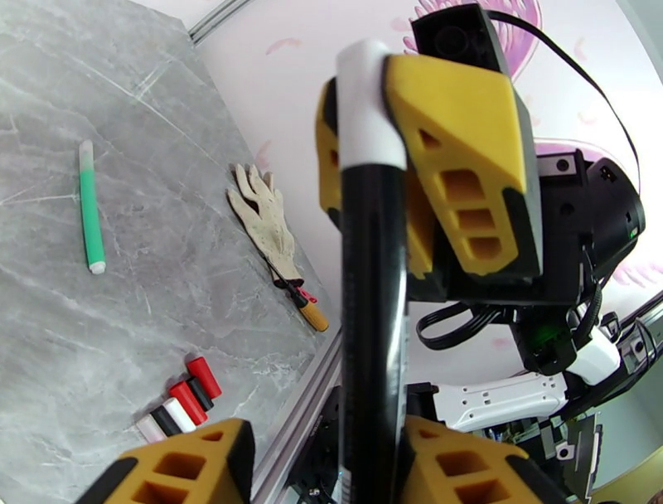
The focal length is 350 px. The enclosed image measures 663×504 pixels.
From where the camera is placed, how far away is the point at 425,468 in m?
0.063

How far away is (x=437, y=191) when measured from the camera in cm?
8.0

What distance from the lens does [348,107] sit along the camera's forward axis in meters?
0.071

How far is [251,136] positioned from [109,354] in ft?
1.728

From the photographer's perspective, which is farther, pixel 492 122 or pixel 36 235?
pixel 36 235

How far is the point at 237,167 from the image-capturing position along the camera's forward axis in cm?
51.3

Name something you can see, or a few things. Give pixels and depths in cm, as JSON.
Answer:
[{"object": "white cap", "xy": [367, 109], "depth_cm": 6.9}, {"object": "grey table", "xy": [50, 347], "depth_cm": 17.7}, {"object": "black pen", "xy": [373, 331], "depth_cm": 6.9}, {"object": "green pen", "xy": [89, 207], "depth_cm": 24.2}]

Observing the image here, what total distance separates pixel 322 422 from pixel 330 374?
0.313 ft

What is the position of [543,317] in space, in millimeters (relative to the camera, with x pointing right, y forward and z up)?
(150, 199, -38)

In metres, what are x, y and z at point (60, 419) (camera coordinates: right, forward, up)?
(-0.176, 0.158, -0.105)

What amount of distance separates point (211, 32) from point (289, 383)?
71.4 centimetres

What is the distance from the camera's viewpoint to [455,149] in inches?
2.67

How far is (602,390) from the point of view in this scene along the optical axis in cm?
29.1

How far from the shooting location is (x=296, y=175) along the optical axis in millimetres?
646

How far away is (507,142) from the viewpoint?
6.7 centimetres

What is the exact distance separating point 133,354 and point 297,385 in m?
0.230

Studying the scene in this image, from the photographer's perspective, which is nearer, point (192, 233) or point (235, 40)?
point (192, 233)

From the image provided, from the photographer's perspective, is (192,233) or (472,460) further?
(192,233)
